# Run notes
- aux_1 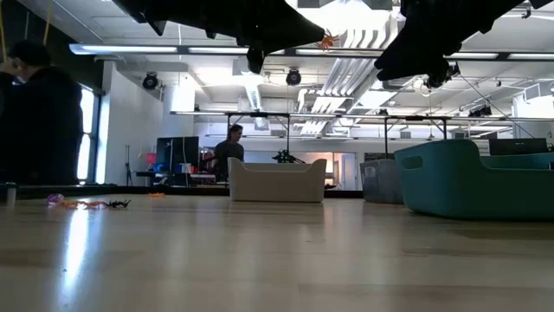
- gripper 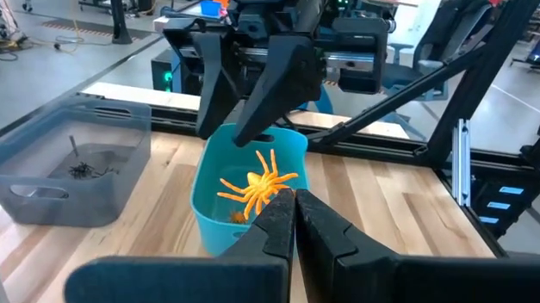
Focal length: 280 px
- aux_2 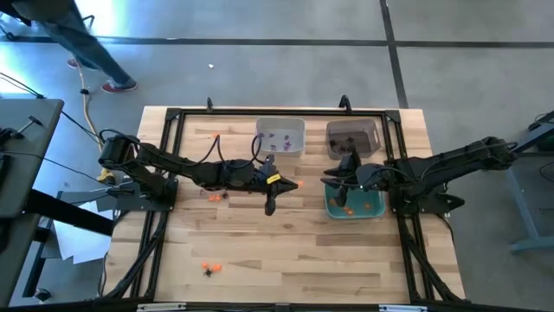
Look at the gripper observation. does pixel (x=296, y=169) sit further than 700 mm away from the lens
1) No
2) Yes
1) No
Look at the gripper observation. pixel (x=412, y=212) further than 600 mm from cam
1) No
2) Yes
1) No
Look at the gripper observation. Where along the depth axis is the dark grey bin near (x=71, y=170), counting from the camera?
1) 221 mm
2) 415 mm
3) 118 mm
2) 415 mm
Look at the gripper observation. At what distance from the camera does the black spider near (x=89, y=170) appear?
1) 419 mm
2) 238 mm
1) 419 mm
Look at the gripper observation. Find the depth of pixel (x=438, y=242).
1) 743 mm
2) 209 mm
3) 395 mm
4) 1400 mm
3) 395 mm
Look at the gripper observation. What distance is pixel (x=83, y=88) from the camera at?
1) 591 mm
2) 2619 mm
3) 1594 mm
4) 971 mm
2) 2619 mm
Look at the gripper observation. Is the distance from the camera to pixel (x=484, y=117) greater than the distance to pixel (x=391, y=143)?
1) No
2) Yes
2) Yes
